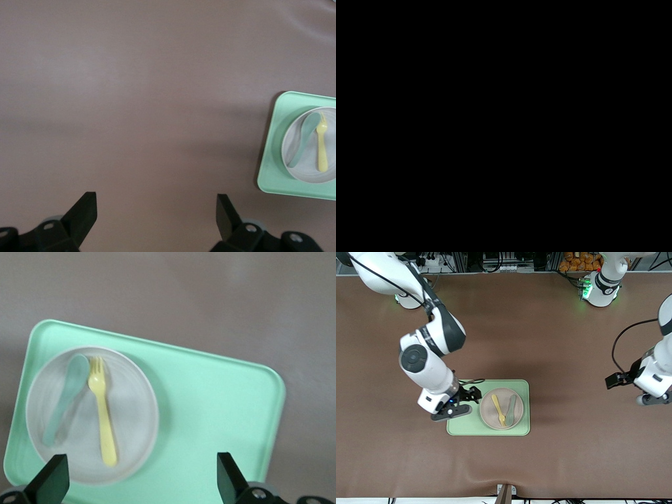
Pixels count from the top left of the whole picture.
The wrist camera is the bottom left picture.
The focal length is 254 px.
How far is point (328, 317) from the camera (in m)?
0.330
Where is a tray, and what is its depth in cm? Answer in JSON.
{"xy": [210, 404], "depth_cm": 35.1}
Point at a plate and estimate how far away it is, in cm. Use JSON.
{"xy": [132, 410], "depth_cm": 36.7}
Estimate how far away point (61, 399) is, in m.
0.360
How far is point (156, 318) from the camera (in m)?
0.367
